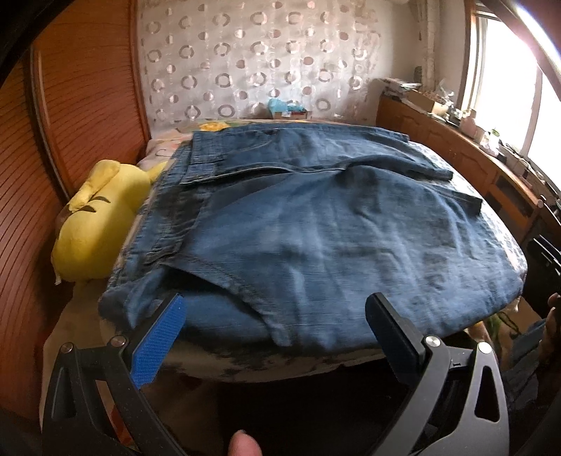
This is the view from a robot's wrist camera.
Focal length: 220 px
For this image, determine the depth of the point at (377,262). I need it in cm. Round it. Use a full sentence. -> The distance between the lens and the point at (377,262) is 19 cm.
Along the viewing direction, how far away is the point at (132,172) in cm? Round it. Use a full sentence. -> Looking through the camera, the point at (132,172) is about 49 cm away.
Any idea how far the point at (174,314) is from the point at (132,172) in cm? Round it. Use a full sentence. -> The point at (174,314) and the point at (132,172) are 57 cm apart.
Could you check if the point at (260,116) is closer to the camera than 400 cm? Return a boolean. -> True
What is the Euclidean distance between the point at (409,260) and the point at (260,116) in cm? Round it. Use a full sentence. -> The distance from the point at (409,260) to the point at (260,116) is 207 cm.
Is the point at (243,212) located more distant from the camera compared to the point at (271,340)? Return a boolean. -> True
